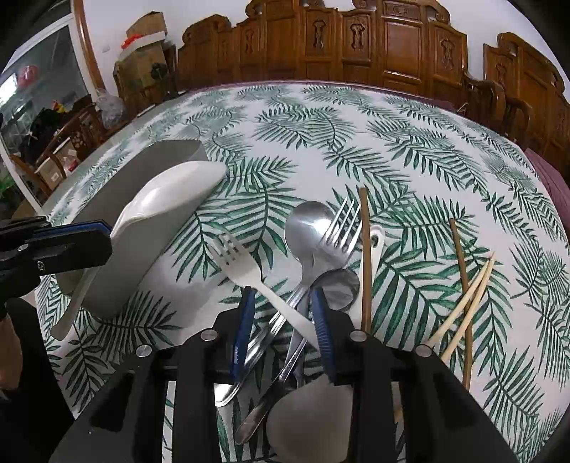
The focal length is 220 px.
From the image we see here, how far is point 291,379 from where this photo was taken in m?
0.11

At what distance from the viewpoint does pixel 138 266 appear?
16.6cm

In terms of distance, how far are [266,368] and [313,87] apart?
62.6 centimetres

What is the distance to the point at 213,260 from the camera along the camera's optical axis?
0.580 feet

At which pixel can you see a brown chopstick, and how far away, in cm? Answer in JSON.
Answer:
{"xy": [364, 256], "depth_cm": 15.2}

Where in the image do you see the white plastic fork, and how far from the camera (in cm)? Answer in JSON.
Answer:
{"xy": [242, 264], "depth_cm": 17.1}

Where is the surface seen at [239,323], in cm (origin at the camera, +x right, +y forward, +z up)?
(-1.9, 8.8, -3.5)

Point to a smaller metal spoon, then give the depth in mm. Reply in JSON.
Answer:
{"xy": [338, 285], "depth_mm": 150}

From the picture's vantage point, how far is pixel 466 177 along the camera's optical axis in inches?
8.11

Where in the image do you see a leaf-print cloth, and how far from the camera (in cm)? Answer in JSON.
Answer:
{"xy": [320, 125], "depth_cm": 31.3}

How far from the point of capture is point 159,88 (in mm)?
1302

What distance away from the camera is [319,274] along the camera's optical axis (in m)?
0.16

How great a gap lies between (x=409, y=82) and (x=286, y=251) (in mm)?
1165

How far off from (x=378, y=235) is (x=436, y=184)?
129 millimetres

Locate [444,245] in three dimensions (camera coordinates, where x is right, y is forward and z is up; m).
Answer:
(0.140, 0.155, -0.005)

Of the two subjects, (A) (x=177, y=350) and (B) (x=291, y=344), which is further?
(B) (x=291, y=344)

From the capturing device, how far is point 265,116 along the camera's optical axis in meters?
0.37

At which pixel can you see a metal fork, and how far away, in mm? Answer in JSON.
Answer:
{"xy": [338, 228], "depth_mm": 174}

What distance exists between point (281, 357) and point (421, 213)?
17.6 centimetres

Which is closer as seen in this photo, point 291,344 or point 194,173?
point 194,173

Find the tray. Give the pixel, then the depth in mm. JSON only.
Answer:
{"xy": [143, 256], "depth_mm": 170}

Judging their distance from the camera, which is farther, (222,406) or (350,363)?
(222,406)

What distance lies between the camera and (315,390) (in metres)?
0.10
